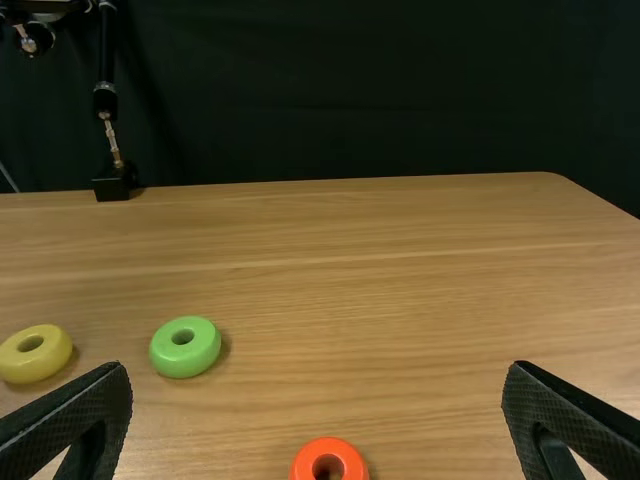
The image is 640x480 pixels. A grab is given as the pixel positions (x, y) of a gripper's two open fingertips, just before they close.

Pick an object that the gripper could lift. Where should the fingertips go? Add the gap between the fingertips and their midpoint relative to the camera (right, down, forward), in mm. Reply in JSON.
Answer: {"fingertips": [[138, 368], [233, 338]], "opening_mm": 73, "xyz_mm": [-98, 87, 302]}

